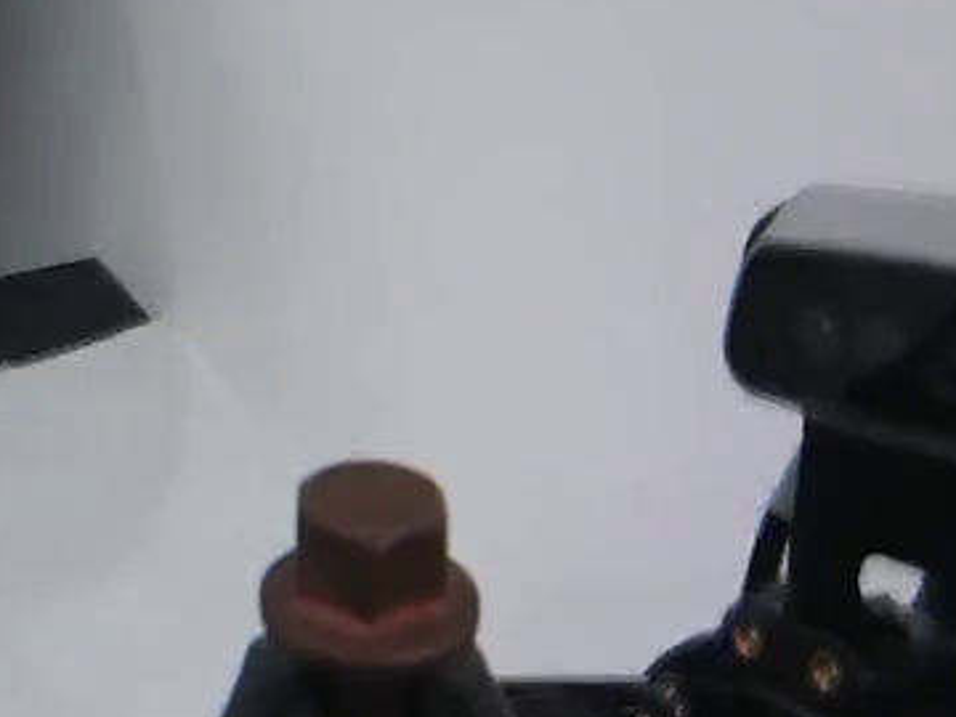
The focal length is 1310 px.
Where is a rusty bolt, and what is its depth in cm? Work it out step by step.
Position in the image: (370, 561)
Edges: (370, 463), (370, 662)
Span in pixels = 662 - 463 = 199 px
True span ≈ 1.6 cm
Distance = focal length × true span / span in pixels = 1310 × 1.6 / 199 = 10.5 cm
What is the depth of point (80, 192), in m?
0.62
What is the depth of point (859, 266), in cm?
17.7
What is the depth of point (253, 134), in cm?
57.5
